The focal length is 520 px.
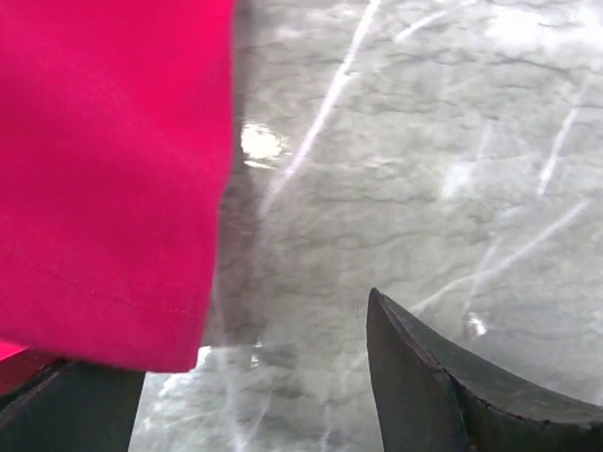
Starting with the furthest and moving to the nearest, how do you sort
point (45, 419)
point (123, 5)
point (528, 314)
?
point (528, 314)
point (123, 5)
point (45, 419)

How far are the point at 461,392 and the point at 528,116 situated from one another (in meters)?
0.126

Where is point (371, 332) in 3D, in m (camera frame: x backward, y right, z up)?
(-0.143, 0.019, -0.029)

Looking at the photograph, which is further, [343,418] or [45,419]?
[343,418]

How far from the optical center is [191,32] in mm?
165

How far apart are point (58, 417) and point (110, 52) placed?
4.10 inches

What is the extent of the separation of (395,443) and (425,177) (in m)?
0.094

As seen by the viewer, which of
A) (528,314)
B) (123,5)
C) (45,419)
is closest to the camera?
(45,419)

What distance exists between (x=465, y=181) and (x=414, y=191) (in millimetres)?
17

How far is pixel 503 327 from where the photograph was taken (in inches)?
6.88

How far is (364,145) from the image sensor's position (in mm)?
181

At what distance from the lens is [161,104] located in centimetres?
15.1

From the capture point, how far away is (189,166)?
0.152 meters

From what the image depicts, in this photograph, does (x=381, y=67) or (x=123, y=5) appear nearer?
(x=123, y=5)

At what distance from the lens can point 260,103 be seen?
18.5 cm

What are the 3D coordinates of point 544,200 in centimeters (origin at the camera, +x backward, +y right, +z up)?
(-17.5, 8.0, 0.8)

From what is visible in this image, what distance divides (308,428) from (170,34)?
13.8 centimetres

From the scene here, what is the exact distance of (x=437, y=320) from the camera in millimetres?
177

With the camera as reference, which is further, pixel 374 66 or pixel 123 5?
pixel 374 66

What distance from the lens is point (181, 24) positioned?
16.2 centimetres

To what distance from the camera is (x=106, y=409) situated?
109 mm

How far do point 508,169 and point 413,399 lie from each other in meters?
0.105

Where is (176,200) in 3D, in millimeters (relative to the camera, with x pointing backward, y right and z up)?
(-148, -36, 7)
